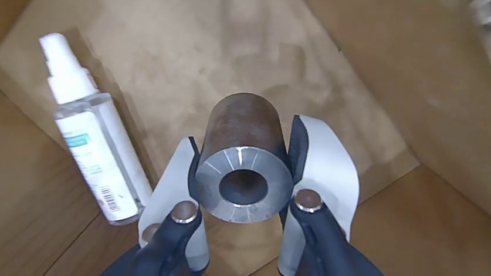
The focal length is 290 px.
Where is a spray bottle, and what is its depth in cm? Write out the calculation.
Position in the image: (87, 117)
Opposite edges: (50, 34), (132, 221)
Apparent span = sqrt((132 - 50)**2 + (221 - 34)**2) = 204 px
Physical span ~ 14.1 cm
Depth = focal length * physical span / apparent span = 290 * 14.1 / 204 = 20.0 cm
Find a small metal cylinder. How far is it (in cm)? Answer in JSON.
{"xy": [243, 177], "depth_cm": 10.9}
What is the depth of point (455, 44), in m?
0.08
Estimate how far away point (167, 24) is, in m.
0.20
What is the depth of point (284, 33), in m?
0.20
